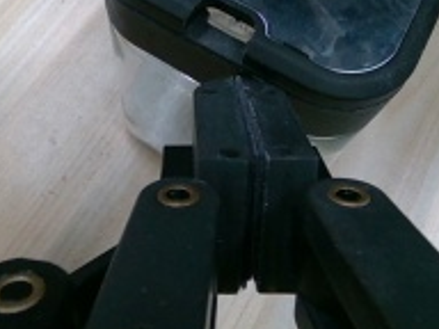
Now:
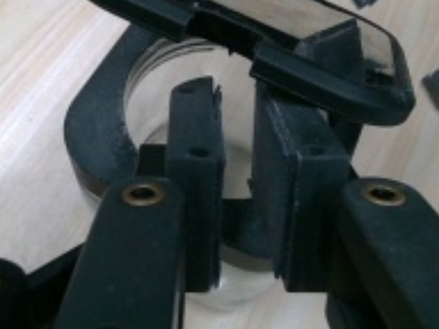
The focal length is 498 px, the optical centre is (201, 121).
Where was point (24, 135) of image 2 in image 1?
[55, 17]
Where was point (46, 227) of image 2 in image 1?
[77, 110]
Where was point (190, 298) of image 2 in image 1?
hidden
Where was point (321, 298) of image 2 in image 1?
hidden
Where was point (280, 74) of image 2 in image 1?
on the gripper
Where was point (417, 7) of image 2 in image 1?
out of view
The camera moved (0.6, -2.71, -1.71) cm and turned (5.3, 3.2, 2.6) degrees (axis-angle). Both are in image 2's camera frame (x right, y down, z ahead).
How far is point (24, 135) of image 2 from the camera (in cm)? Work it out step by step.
Match in image 1: (55, 17)
Lens distortion: small
Corrected for the turn = (55, 17) rotated by (-5.3, -3.2, -2.6) degrees = (23, 70)
Parallax in y = 70 - 135 = -65 px
Pixels from centre = 70 - 121 = -51 px
Depth = (focal length * move down - pixels from centre * move ahead) / parallax = (498 * (-2.71) - (-51) * (-1.71)) / (-65) = (-1349.58 - 87.21) / (-65) = -1436.79 / (-65) = 22.1 cm
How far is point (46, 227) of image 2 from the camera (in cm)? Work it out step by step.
Match in image 1: (77, 110)
Lens distortion: small
Corrected for the turn = (77, 110) rotated by (-5.3, -3.2, -2.6) degrees = (47, 163)
Parallax in y = 163 - 227 = -64 px
Pixels from centre = 163 - 121 = 42 px
Depth = (focal length * move down - pixels from centre * move ahead) / parallax = (498 * (-2.71) - 42 * (-1.71)) / (-64) = (-1349.58 - (-71.82)) / (-64) = -1277.76 / (-64) = 20.0 cm
